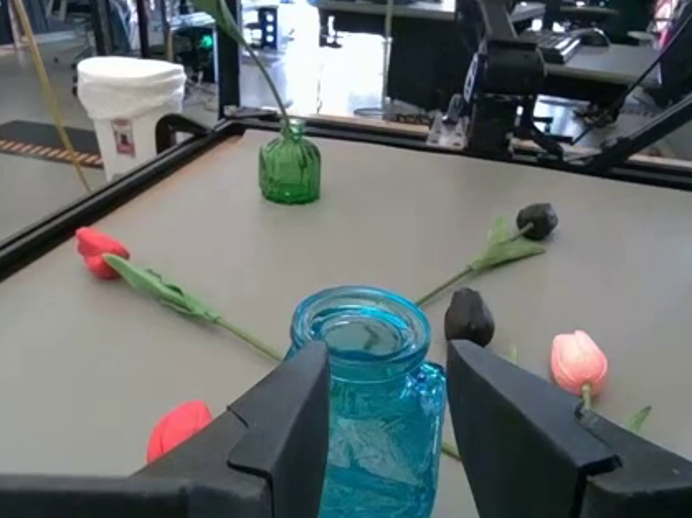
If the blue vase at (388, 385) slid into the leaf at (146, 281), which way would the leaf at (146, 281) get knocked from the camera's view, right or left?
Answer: left
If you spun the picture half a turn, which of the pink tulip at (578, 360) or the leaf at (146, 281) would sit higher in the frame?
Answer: the pink tulip
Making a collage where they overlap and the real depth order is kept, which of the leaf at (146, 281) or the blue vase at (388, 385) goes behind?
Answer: the leaf
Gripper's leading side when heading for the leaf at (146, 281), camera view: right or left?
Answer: left
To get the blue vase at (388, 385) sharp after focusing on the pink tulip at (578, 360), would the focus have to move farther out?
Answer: no
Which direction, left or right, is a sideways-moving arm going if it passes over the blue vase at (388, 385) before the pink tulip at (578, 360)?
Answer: right
